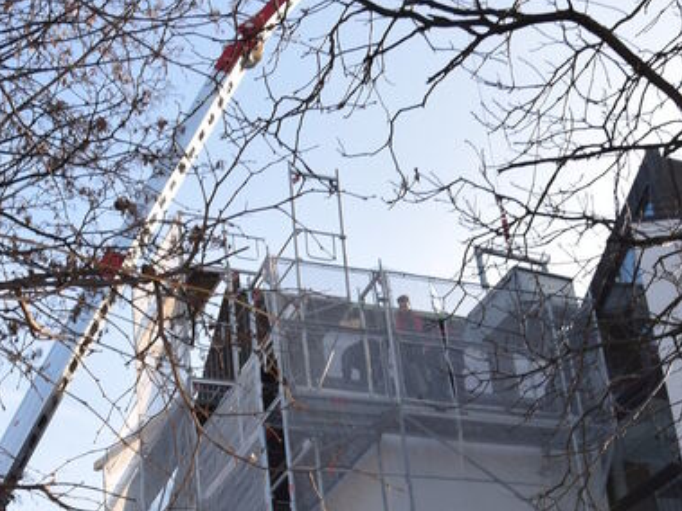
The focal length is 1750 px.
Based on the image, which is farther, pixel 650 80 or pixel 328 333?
pixel 328 333

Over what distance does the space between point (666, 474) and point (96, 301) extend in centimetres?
1152

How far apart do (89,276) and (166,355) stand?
37cm

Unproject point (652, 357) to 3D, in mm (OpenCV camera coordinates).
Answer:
(2621, 856, 14785)

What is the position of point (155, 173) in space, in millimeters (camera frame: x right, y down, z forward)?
(-782, -345, 7363)

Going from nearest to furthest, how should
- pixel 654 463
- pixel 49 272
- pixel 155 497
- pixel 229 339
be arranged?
pixel 49 272 → pixel 229 339 → pixel 654 463 → pixel 155 497

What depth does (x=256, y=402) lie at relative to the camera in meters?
17.7

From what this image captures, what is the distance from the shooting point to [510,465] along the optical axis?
64.0 feet

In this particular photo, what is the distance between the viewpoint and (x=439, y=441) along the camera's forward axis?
18771 millimetres

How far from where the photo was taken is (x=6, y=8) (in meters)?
6.76

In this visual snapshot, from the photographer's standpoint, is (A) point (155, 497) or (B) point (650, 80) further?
(A) point (155, 497)

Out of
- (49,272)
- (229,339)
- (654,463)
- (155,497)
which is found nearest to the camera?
(49,272)

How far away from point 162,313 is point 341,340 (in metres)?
13.2

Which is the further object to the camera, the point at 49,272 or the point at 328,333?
the point at 328,333

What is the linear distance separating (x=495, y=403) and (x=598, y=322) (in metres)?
12.2

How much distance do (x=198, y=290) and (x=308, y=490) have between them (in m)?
12.9

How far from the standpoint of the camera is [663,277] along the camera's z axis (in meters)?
7.21

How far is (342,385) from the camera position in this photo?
18653 mm

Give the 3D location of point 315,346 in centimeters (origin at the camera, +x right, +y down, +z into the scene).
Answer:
(-27, 96, 1855)

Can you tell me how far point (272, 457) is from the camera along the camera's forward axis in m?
18.7

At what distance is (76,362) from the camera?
6247 millimetres

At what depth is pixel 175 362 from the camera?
18.0 feet

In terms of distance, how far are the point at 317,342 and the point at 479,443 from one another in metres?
2.23
